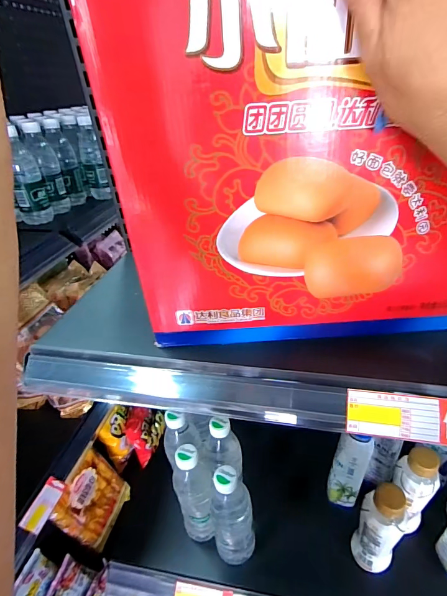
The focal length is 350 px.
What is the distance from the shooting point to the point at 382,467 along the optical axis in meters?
0.595

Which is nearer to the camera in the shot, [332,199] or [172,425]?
[332,199]

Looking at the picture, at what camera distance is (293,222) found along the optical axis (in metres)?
0.297

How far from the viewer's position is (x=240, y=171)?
277 millimetres

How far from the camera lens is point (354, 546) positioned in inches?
20.88

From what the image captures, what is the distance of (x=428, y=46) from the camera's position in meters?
0.189

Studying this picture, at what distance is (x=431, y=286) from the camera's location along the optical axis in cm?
33.1

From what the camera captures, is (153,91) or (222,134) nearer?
(222,134)

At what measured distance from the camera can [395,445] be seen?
0.568 meters

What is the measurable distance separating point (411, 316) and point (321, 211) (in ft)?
0.516

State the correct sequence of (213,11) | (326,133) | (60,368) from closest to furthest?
(213,11) → (326,133) → (60,368)

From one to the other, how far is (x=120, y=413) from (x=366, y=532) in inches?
38.88

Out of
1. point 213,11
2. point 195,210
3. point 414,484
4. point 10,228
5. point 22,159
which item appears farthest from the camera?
point 22,159

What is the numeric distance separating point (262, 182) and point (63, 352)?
302mm

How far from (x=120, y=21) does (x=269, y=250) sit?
0.651 feet

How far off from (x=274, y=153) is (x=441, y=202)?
5.80 inches

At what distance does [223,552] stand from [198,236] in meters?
0.501

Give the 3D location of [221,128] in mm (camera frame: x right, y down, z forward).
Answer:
(-1, -124, 262)

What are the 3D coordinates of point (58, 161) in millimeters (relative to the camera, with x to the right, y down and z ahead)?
(-343, -284, 766)

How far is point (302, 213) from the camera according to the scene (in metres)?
0.291

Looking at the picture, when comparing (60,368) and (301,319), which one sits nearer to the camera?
(301,319)

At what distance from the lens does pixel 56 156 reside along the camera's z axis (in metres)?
0.759

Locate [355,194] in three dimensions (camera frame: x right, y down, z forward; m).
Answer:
(0.108, -0.084, 0.282)
